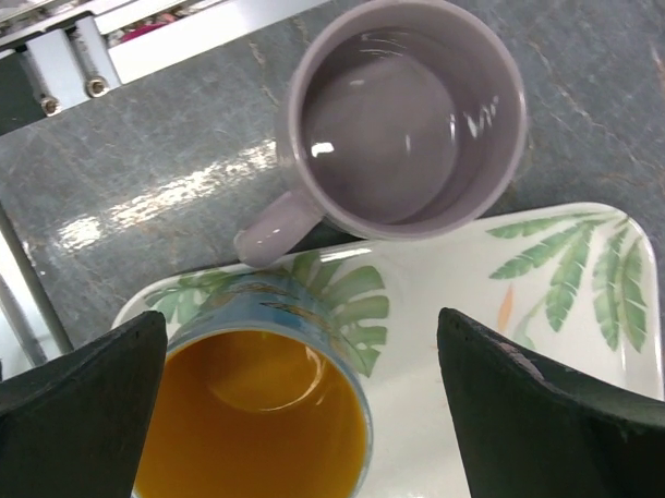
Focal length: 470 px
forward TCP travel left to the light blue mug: 1 cm
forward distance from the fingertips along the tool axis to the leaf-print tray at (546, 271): 9 cm
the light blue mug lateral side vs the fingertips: Left
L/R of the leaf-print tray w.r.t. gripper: Right
